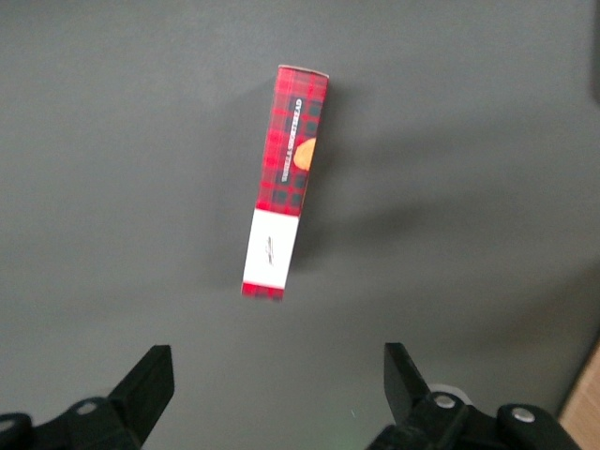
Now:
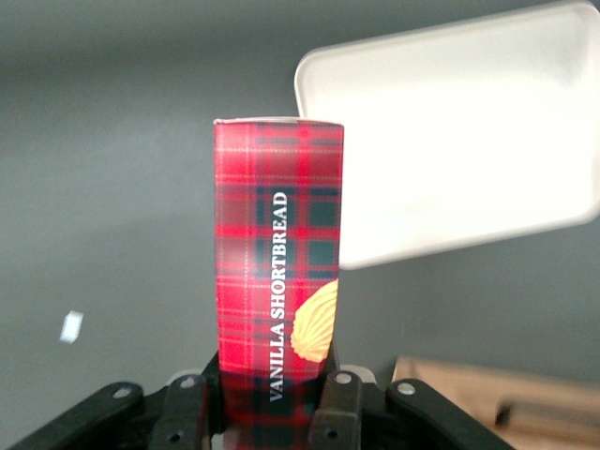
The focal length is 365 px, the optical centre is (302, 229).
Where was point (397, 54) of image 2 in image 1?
out of view
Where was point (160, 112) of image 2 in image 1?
out of view
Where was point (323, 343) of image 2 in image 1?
moved
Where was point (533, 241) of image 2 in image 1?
out of view
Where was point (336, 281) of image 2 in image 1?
moved
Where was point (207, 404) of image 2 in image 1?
on the gripper
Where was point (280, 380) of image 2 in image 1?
moved
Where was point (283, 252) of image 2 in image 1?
moved
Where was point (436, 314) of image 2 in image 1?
out of view
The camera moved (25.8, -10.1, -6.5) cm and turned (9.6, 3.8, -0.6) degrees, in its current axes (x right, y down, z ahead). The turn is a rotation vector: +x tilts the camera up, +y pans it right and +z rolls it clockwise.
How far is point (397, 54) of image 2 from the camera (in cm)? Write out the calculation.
Same point in image 1: out of view, so can't triangulate
Depth ≈ 43.3 cm
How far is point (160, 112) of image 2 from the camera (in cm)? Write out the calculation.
Same point in image 1: out of view, so can't triangulate
Depth ≈ 43.5 cm
